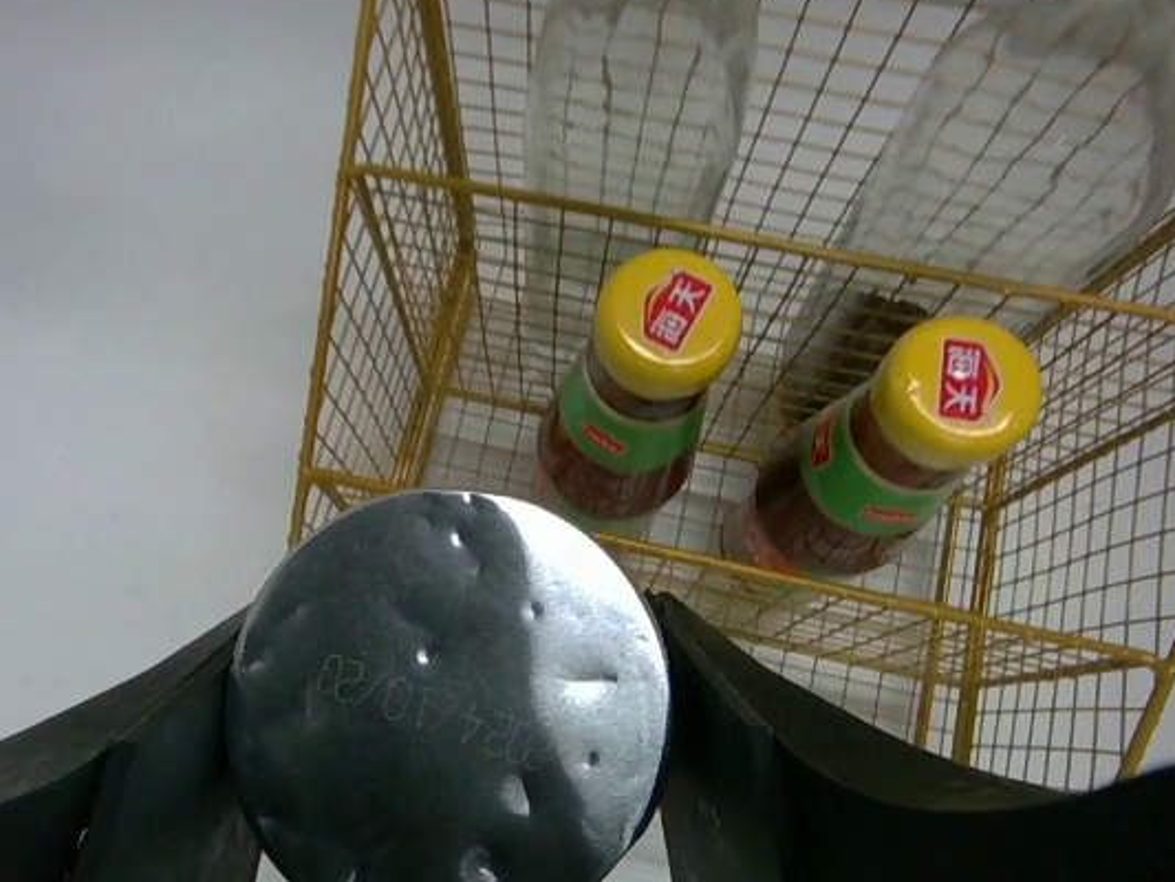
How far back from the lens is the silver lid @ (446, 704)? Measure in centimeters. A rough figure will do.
Close to 11 cm.
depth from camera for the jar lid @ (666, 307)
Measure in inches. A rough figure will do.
8 in.
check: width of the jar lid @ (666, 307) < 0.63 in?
No.
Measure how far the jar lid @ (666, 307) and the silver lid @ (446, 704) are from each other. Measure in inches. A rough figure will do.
I'd say 5 in.
